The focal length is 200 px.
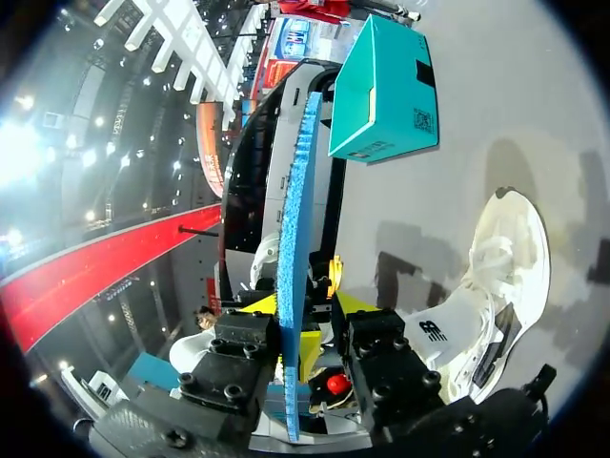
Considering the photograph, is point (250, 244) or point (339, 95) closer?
point (339, 95)

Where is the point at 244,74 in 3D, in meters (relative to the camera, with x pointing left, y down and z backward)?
(2.150, -5.008, -5.399)

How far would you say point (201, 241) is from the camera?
235.40 inches

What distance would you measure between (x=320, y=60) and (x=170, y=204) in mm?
5783

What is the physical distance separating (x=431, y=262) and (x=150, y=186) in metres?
6.353

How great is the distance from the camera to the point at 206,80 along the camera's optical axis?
5.212 meters

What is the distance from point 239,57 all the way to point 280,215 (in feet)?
21.651

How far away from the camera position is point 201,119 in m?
5.371

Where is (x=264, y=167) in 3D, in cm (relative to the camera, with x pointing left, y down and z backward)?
(54.4, -68.0, -249.1)

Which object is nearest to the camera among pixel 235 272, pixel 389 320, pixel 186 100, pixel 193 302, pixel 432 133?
pixel 389 320

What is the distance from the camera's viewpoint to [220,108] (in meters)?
5.382

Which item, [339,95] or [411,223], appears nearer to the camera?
[411,223]

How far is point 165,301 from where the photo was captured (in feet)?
16.679

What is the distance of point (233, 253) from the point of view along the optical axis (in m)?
2.565

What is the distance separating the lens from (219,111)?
17.674 ft

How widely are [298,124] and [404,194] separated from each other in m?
2.294

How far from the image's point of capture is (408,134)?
30.2 cm

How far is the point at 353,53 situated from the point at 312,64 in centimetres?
254.6

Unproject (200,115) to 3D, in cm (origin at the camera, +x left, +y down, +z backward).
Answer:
(349.8, -344.0, -534.2)

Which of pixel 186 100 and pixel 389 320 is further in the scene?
pixel 186 100

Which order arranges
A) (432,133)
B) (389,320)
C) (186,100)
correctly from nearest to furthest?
(389,320) < (432,133) < (186,100)

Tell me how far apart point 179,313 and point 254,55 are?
958.7 centimetres

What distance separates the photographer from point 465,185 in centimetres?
23.8
